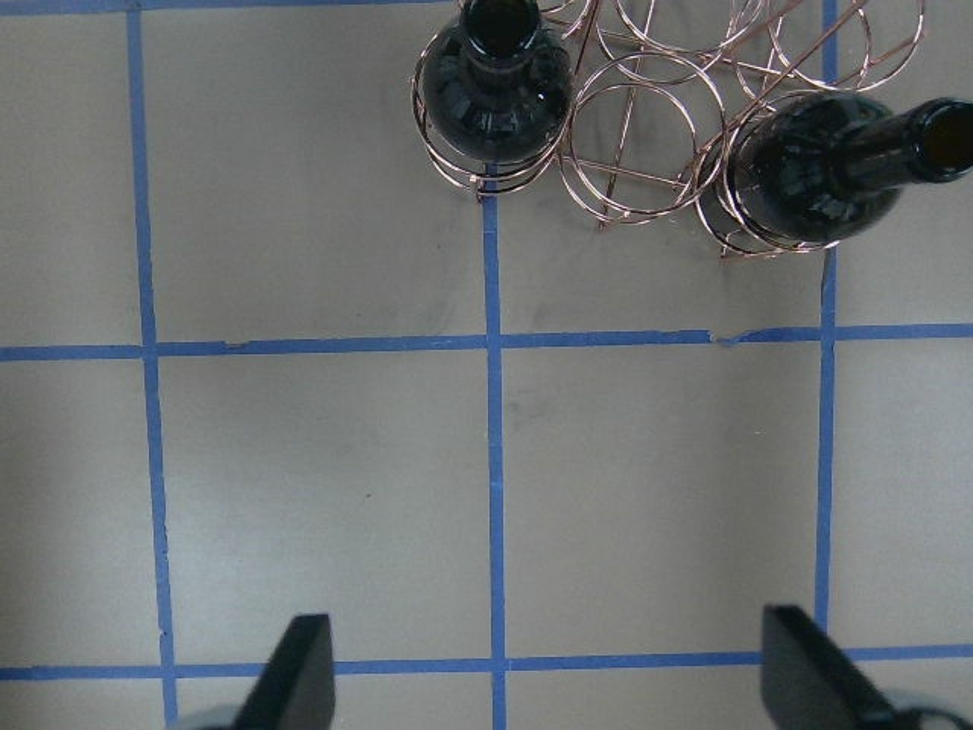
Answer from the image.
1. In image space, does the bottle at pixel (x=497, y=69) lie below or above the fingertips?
above
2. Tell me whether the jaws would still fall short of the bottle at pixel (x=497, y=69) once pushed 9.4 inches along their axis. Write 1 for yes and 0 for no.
0
